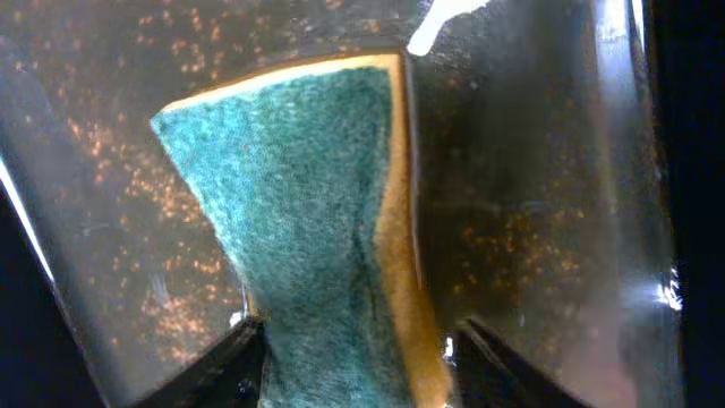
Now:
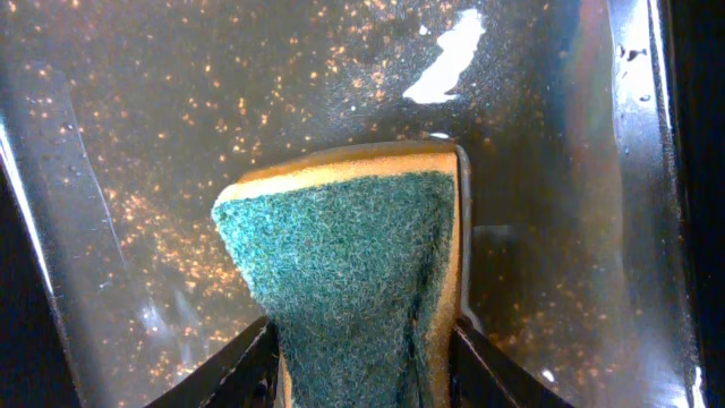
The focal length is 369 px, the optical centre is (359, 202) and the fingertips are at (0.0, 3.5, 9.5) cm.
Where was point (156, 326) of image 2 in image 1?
[139, 261]
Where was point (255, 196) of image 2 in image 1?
[193, 103]
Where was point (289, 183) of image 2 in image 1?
[229, 89]
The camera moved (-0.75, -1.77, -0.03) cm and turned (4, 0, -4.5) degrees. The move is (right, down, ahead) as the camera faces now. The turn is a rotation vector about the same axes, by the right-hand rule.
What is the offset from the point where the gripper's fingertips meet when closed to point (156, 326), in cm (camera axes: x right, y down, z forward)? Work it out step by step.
Match in image 1: (139, 261)
Lens distortion: small
Corrected for the turn = (139, 261) rotated by (-4, 0, 4.5) degrees = (131, 270)
Parallax in y = 270 - 326 = -56 px
Pixels from centre = 270 - 202 = 68 px
Depth = (focal length * move down - pixels from centre * move ahead) / parallax = (369 * (-1.77) - 68 * (-0.03)) / (-56) = (-653.13 - (-2.04)) / (-56) = -651.09 / (-56) = 11.6 cm
Right of the camera = (x - centre x) * depth / focal length = (156 - 359) * 11.6 / 369 = -6.4 cm
Down from the camera = (y - centre y) * depth / focal length = (326 - 202) * 11.6 / 369 = 3.9 cm
From the fingertips = (right, down, depth) - fingertips = (-6.4, 3.9, 11.6) - (0.0, 3.5, 9.5) = (-6.4, 0.4, 2.1) cm
Is that point where the fingertips would close? no
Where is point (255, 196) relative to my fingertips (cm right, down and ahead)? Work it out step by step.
Match in image 1: (193, 103)
Lens distortion: small
Corrected for the turn = (193, 103) rotated by (-4, 0, 4.5) degrees = (203, 118)
Parallax in y = 118 - 196 = -78 px
Pixels from centre = 118 - 202 = -84 px
Depth = (focal length * move down - pixels from centre * move ahead) / parallax = (369 * (-1.77) - (-84) * (-0.03)) / (-78) = (-653.13 - 2.52) / (-78) = -655.65 / (-78) = 8.4 cm
Right of the camera = (x - centre x) * depth / focal length = (255 - 359) * 8.4 / 369 = -2.4 cm
Down from the camera = (y - centre y) * depth / focal length = (196 - 202) * 8.4 / 369 = -0.1 cm
From the fingertips = (right, down, depth) - fingertips = (-2.4, -0.1, 8.4) - (0.0, 3.5, 9.5) = (-2.4, -3.6, -1.1) cm
Is that point where the fingertips would close? no
